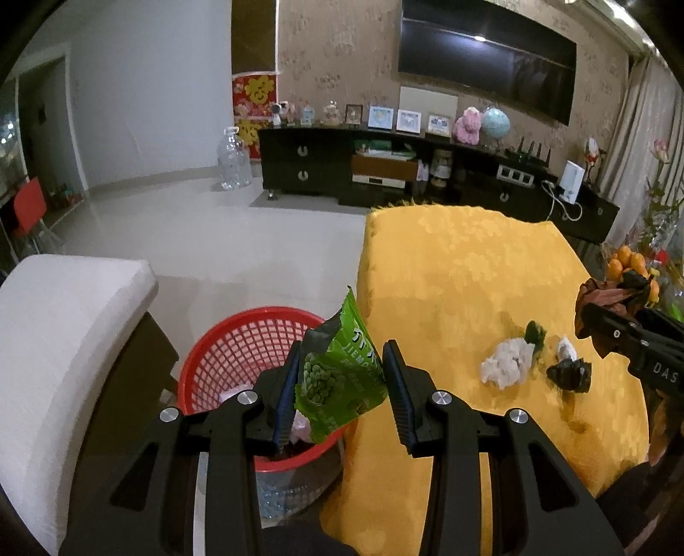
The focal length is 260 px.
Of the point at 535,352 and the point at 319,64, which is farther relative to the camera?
the point at 319,64

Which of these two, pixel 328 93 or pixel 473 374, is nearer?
pixel 473 374

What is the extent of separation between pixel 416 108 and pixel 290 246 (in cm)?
119.1

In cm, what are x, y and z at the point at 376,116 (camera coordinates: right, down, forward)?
(17.7, -86.4, 116.0)

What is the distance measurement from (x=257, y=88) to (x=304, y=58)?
37.9cm

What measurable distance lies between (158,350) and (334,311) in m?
0.562

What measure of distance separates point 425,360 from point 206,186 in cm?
198.6

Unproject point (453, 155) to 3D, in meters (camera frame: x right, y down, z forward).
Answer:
(0.635, -0.733, 1.284)

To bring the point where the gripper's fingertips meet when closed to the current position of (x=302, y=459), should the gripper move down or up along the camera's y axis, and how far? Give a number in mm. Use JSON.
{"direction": "down", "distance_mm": 122}

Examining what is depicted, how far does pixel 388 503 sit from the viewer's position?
0.589 feet

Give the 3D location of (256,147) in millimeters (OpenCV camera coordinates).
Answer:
(-616, -990, 1654)

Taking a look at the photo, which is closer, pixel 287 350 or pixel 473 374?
pixel 473 374

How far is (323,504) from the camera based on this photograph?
0.953ft

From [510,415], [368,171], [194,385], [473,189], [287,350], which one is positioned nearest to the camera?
[510,415]

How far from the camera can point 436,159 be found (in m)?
1.352

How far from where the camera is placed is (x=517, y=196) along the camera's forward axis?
115.8 centimetres

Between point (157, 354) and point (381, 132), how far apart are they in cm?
127.2

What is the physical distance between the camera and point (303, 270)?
102.9 cm

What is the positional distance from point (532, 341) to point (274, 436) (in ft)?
1.164

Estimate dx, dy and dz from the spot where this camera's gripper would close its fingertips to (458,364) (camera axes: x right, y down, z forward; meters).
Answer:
(0.145, 0.064, 0.166)

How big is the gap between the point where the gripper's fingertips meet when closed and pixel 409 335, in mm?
219

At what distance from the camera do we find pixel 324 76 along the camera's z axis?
1.292 meters

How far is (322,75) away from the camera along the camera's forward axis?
1.288 metres

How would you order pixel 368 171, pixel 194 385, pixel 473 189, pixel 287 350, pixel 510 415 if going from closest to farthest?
pixel 510 415, pixel 194 385, pixel 287 350, pixel 473 189, pixel 368 171

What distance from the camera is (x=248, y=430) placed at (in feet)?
0.213

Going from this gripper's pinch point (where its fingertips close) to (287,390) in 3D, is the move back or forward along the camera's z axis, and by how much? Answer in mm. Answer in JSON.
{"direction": "back", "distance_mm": 45}

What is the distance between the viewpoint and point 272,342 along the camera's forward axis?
1.200ft
